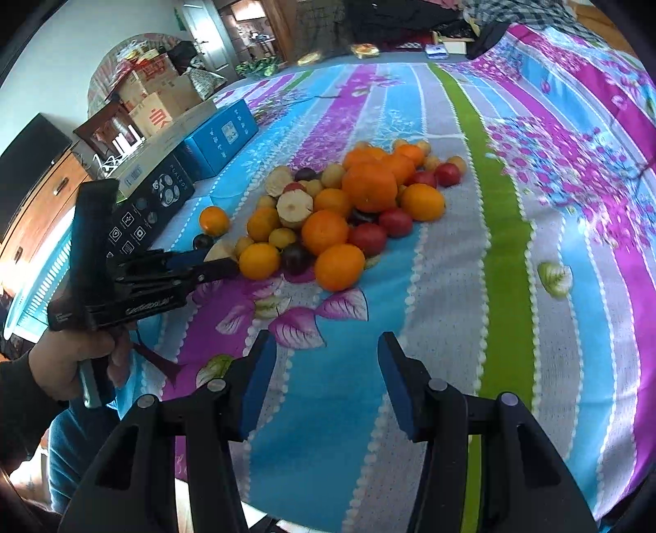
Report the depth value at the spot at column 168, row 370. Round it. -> 0.18 m
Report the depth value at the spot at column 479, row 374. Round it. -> 0.13 m
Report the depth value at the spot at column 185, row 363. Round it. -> 0.19 m
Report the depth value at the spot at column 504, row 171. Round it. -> 0.23 m
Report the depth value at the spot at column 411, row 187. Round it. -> 0.21 m
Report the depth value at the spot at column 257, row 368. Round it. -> 0.09 m
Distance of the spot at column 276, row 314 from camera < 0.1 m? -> no
